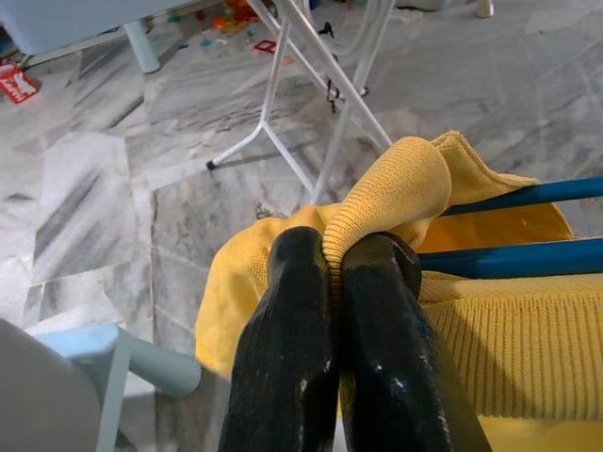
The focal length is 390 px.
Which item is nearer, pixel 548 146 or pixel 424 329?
pixel 424 329

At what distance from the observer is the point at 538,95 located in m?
1.128

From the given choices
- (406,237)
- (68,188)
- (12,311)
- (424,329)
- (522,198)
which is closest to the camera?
(424,329)

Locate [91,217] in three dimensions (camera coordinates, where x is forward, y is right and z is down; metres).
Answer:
(1.094, -0.617, -0.029)

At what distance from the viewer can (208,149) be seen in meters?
1.201

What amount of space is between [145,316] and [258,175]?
48.0 cm

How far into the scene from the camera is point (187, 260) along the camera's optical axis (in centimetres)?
96.4

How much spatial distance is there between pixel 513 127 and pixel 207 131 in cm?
92.3

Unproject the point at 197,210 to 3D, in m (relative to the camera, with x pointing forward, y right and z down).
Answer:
(1.059, -0.302, -0.046)

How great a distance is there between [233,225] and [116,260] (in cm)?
31.5

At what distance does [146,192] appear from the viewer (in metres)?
1.124

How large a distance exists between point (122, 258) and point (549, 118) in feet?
4.025

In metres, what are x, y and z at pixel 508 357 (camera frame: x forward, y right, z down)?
(0.074, 0.039, 0.025)

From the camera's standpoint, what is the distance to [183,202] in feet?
3.550

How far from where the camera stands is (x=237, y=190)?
3.547 feet

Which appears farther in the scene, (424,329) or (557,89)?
(557,89)

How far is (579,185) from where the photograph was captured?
5.15 inches

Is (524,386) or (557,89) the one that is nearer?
(524,386)

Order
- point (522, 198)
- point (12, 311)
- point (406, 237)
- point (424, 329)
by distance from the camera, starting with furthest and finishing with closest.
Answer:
1. point (12, 311)
2. point (522, 198)
3. point (406, 237)
4. point (424, 329)

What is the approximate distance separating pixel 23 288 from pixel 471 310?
1.184 metres

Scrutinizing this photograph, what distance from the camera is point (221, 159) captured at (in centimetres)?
113.3

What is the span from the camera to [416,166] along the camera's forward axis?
0.319 feet

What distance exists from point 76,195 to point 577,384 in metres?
1.327
